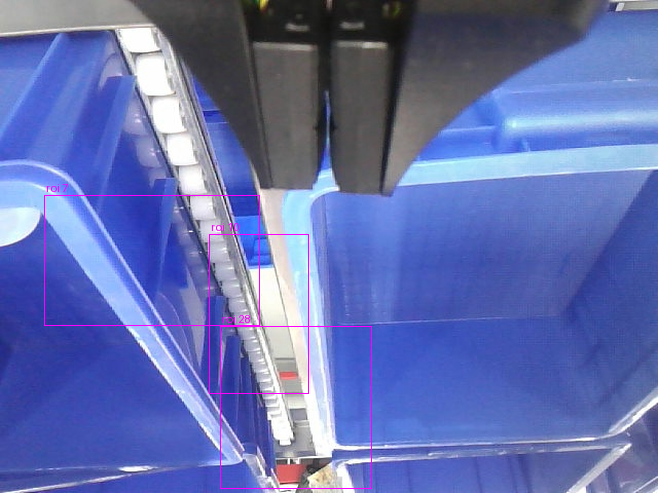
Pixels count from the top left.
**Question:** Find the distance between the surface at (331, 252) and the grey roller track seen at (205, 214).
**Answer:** 13.6cm.

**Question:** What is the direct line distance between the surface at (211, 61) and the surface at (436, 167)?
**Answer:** 17.2cm.

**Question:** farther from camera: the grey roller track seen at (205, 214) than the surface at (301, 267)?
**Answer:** Yes.

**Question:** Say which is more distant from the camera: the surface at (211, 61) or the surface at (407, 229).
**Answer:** The surface at (407, 229).

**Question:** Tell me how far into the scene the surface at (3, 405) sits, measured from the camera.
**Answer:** 64.1cm.

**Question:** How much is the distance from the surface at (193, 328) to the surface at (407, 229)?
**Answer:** 23.3cm.

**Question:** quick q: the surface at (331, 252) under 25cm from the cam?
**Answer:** No.

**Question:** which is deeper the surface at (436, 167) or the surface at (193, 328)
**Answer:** The surface at (193, 328).

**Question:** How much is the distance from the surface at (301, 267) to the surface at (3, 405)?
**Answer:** 55.1cm.

